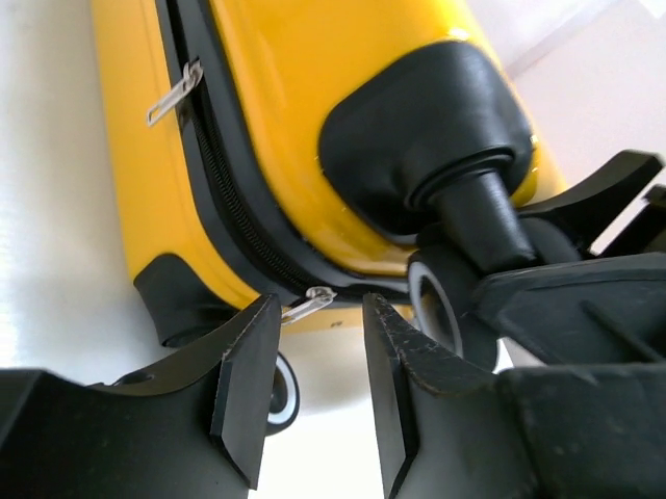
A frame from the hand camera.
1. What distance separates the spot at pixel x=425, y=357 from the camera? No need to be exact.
In camera coordinates, the spot at pixel x=425, y=357 has a depth of 3 inches.
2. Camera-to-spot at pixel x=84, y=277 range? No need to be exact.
From the lens, the spot at pixel x=84, y=277 is about 9 inches away.
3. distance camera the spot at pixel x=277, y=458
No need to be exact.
The distance between the lens and the spot at pixel x=277, y=458 is 11 inches.
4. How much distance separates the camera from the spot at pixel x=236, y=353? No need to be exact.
The spot at pixel x=236, y=353 sits 3 inches from the camera.
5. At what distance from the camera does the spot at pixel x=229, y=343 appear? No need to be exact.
The spot at pixel x=229, y=343 is at a depth of 4 inches.
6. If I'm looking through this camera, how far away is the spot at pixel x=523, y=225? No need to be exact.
The estimated depth of the spot at pixel x=523, y=225 from the camera is 6 inches.
